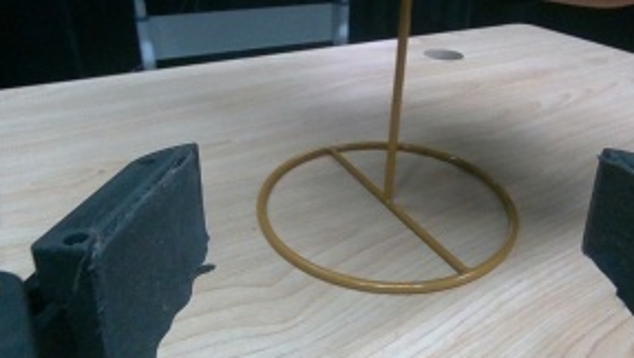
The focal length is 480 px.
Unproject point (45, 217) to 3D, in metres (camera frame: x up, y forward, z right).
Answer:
(-0.022, 0.294, -0.159)

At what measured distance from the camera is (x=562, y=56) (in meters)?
0.596

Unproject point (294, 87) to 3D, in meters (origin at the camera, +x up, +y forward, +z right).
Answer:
(0.093, 0.483, -0.021)

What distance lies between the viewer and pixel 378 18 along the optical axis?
2.478 m

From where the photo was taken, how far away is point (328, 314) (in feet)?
0.742

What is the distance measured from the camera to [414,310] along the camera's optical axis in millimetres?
228

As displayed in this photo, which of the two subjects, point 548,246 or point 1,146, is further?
point 1,146

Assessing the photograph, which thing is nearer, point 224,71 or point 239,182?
point 239,182

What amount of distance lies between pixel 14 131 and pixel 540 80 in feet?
1.652

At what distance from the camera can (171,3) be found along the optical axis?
1883mm

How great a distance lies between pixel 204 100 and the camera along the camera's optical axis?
0.453 m

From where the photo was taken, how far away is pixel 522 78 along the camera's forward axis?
0.519 meters

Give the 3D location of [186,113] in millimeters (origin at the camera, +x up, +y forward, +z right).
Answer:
(57, 426, -113)

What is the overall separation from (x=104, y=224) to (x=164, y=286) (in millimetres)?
20

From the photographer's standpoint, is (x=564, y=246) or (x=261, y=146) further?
(x=261, y=146)

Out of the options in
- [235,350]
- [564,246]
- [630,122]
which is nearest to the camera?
[235,350]

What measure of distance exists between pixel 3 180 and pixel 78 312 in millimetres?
313

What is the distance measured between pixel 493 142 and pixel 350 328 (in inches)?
9.03

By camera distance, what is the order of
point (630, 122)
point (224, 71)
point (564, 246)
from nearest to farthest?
point (564, 246)
point (630, 122)
point (224, 71)

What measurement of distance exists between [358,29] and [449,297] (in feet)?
7.849

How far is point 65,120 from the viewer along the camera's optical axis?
0.412 metres

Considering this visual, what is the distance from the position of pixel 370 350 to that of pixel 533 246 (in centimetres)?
12.2

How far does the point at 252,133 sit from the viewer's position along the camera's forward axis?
39.3 centimetres
